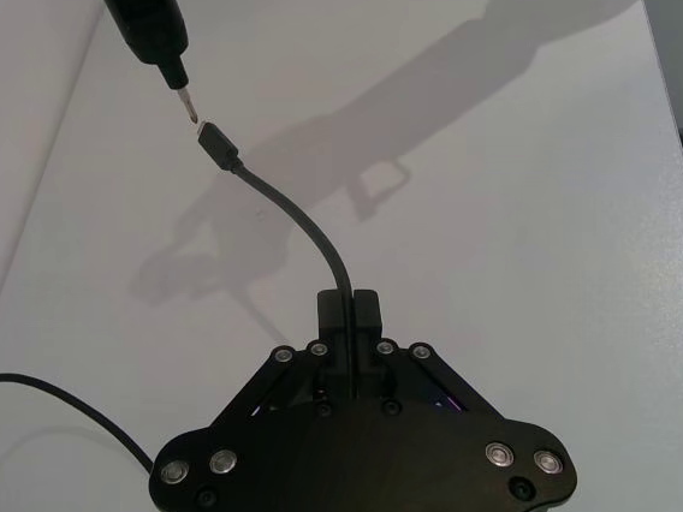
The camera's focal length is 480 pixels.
From the lens, the spot at (x=541, y=388) is about 24.0 cm away.
Of the spot at (x=451, y=28) and the spot at (x=640, y=346), the camera is farther from the spot at (x=451, y=28).
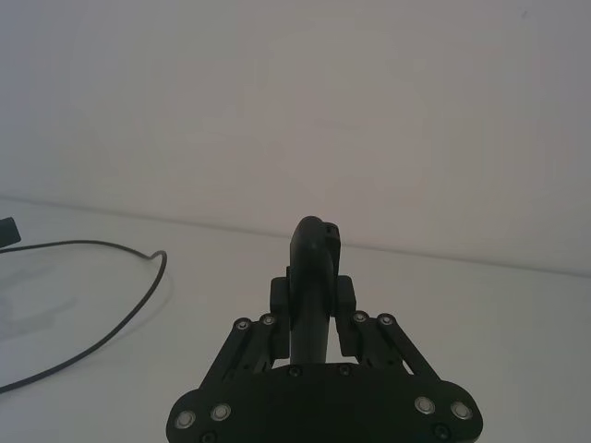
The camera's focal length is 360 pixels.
From the lens, the spot at (x=186, y=262) is about 45.3 cm away.
Of the spot at (x=190, y=305) and the spot at (x=148, y=73), the camera is farther from the spot at (x=148, y=73).
